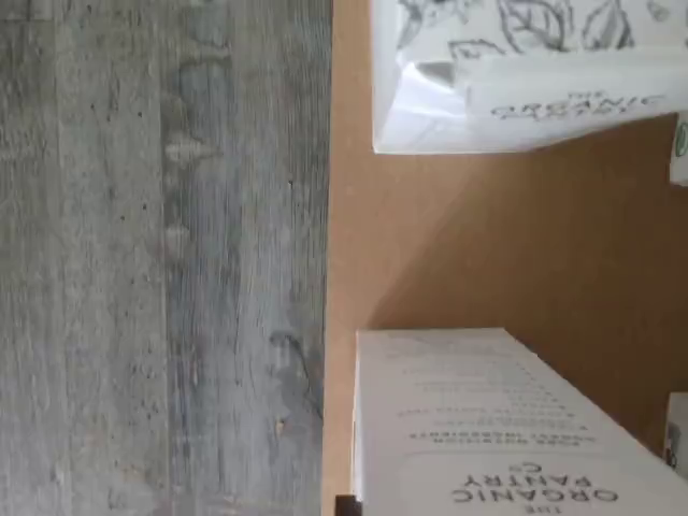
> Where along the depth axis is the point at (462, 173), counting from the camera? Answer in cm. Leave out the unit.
27.9
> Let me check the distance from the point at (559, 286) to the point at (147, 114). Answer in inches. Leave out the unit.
8.9
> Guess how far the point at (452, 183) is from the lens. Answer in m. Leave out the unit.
0.280
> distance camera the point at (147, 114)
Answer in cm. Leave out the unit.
34.6
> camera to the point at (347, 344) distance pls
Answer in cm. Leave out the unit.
28.9
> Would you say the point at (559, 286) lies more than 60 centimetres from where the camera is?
No
